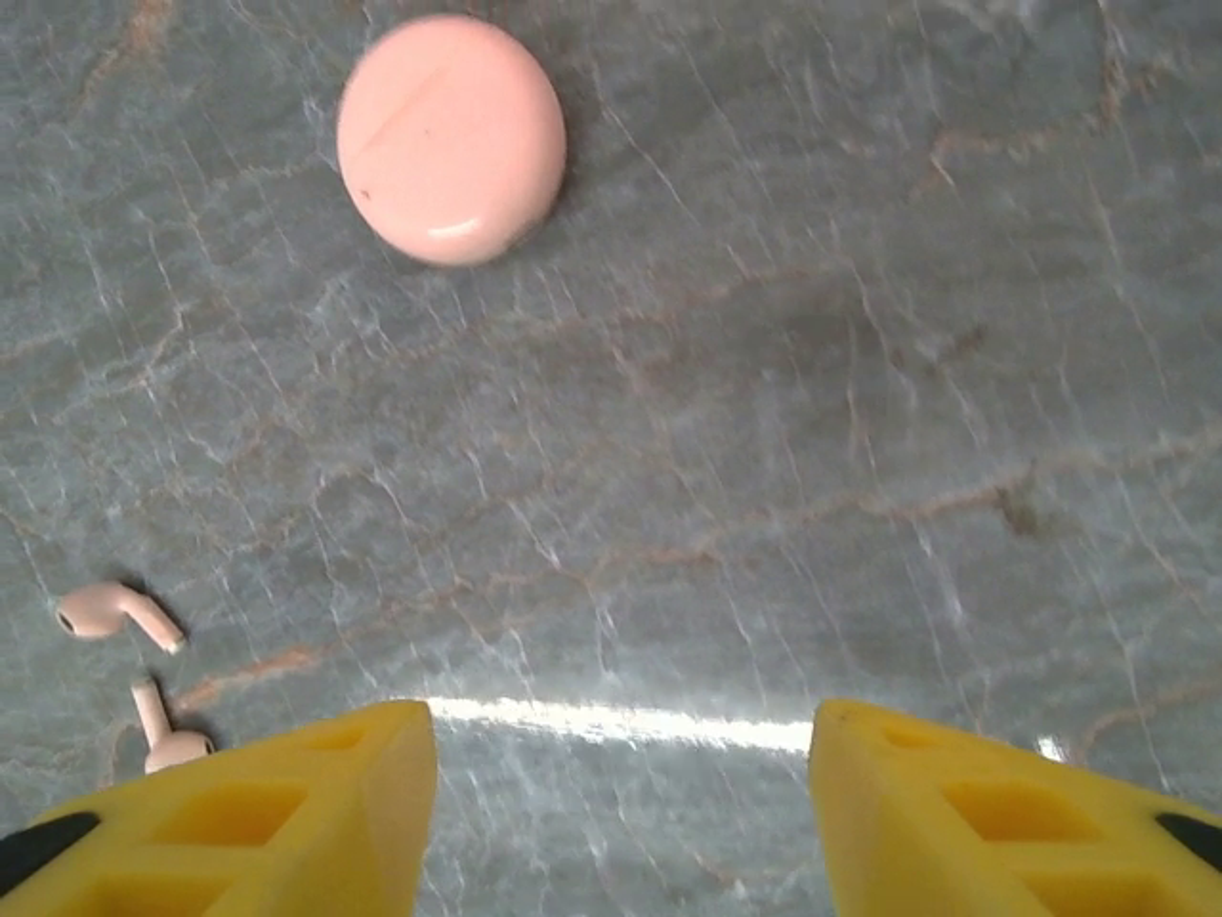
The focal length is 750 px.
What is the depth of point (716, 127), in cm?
15.7
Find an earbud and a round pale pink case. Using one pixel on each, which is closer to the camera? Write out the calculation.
Earbud: at (90, 612), depth ~ 20.0 cm
Round pale pink case: at (451, 123), depth ~ 14.9 cm
Comparison: 14.9 < 20.0
Answer: round pale pink case
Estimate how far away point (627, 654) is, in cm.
17.7
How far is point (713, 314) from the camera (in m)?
0.162
